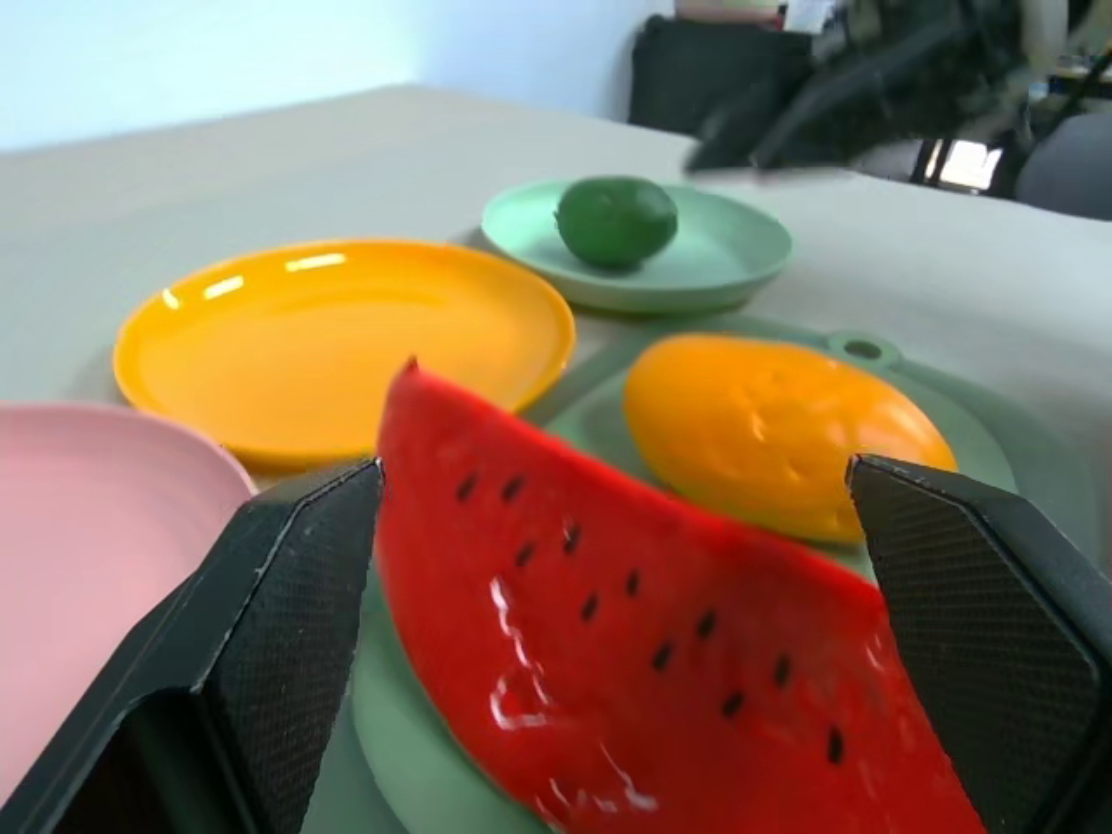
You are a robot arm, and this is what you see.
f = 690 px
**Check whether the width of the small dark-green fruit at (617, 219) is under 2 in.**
no

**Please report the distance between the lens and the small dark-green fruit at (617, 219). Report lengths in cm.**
Depth: 38 cm.

